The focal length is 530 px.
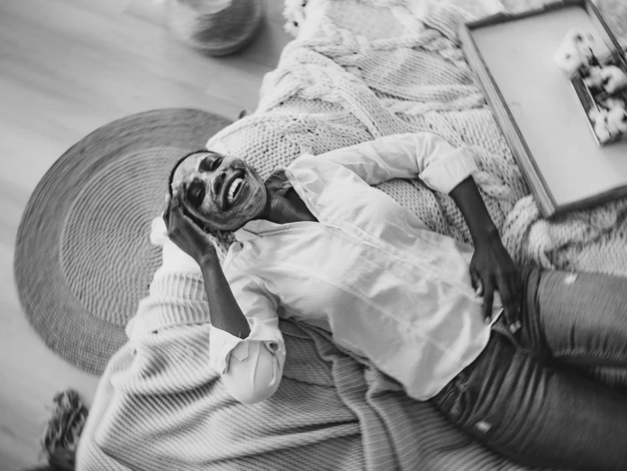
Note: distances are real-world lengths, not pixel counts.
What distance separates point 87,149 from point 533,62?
1.22 m

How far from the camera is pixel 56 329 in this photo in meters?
1.39

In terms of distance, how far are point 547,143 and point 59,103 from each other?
141 cm

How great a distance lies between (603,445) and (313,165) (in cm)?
68

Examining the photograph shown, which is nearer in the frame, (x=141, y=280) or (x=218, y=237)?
(x=218, y=237)

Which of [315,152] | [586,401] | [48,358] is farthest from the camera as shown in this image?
[48,358]

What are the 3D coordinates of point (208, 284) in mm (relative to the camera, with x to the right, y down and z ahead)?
(-187, 87, 941)

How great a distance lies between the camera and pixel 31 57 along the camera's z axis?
173 cm

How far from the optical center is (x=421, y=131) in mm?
1152

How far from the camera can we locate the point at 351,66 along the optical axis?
46.5 inches

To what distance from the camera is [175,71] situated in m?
1.67

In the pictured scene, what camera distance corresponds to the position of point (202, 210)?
915 millimetres

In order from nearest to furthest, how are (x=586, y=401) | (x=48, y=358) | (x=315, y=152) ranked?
(x=586, y=401), (x=315, y=152), (x=48, y=358)

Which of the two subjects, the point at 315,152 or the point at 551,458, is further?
the point at 315,152

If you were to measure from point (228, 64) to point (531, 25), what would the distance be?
2.97ft

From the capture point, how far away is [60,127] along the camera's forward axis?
1.62m

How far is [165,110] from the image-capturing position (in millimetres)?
1598

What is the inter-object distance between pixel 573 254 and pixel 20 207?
1.45 meters

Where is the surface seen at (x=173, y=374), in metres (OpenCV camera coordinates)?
(-0.27, 0.27, 1.02)

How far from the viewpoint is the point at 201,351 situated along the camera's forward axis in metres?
1.02

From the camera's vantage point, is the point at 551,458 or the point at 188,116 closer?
the point at 551,458

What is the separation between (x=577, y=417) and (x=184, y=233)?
740 millimetres

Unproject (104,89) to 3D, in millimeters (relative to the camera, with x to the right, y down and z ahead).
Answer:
(-654, -456, 1661)
